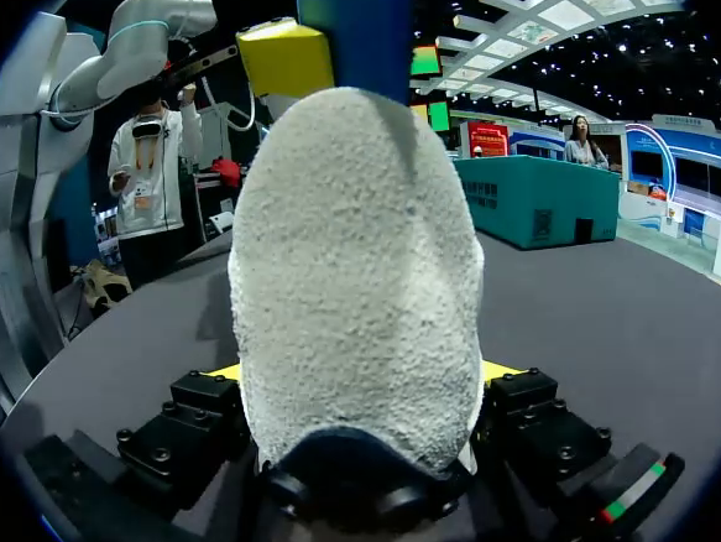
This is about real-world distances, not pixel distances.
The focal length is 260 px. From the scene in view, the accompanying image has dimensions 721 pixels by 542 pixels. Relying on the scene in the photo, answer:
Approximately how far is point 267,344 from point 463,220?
0.055 meters

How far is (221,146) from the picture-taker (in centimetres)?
399.3

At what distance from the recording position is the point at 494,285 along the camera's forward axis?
0.245m

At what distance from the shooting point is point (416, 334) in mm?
54

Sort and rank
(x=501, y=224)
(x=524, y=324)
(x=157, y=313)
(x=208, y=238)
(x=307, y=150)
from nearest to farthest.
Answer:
(x=307, y=150)
(x=524, y=324)
(x=157, y=313)
(x=501, y=224)
(x=208, y=238)

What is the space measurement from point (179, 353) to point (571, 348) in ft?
0.978

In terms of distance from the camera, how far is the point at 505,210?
0.373 meters

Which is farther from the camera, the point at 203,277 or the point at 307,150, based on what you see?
the point at 203,277

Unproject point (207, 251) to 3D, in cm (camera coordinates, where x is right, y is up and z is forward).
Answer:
(-34.4, 4.2, 51.6)

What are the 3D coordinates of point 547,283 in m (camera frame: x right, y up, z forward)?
(0.200, -0.015, 0.229)

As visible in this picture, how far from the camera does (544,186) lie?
0.990 feet

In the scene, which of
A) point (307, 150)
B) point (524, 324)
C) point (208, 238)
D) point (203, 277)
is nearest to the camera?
point (307, 150)

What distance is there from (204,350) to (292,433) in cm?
16.5

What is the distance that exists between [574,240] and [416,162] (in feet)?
1.484

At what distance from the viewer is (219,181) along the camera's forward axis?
196.7cm

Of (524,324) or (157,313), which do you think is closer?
(524,324)

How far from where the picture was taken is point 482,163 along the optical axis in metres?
0.413

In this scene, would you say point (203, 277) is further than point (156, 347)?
Yes

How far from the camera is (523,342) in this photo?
0.154 meters

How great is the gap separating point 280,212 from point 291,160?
0.012m

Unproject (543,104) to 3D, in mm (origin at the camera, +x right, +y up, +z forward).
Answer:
(5348, 4846, 5095)

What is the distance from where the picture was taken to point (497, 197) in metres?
0.386

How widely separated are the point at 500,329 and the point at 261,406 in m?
0.174
